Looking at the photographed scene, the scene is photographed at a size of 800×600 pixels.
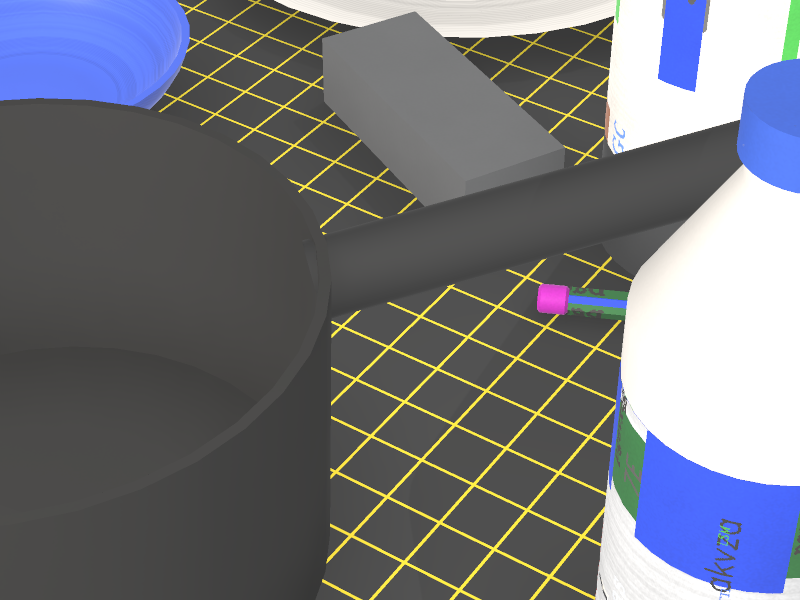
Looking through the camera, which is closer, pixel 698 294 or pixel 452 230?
pixel 698 294

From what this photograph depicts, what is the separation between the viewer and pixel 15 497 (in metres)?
0.53

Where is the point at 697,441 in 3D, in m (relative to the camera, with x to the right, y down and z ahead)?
(0.063, 0.030, 0.388)

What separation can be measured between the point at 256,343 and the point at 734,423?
203 mm

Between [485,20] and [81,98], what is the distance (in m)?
0.16

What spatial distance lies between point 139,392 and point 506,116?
168mm

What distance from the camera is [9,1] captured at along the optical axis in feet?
2.37

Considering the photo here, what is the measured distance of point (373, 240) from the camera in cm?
47.6

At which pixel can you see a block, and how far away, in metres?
(431,111), 0.644 metres

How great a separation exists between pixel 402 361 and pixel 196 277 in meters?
0.07

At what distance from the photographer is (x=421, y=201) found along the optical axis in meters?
0.65

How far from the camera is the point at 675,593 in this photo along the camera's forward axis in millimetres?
419

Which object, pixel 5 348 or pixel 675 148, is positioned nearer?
pixel 675 148

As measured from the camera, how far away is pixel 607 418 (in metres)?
0.56

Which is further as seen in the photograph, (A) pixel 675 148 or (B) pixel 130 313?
(B) pixel 130 313

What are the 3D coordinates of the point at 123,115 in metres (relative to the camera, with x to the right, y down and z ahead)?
(-0.080, -0.053, 0.525)

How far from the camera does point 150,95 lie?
0.65 m

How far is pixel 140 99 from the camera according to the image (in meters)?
0.64
